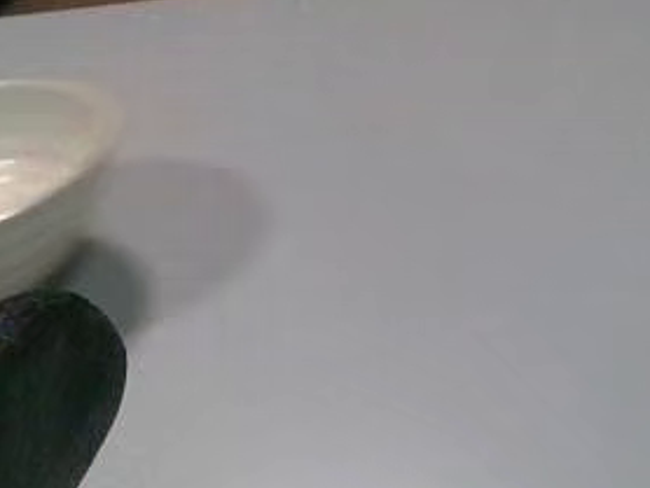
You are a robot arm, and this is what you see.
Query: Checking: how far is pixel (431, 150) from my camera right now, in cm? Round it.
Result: About 46 cm.
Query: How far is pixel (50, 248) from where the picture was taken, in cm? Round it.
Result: It's about 35 cm away.
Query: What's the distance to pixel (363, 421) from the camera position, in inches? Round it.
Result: About 12 in.
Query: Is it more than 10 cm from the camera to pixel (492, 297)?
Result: Yes
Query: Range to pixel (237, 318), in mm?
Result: Somewhere near 361 mm.
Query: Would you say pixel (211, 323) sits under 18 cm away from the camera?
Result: No
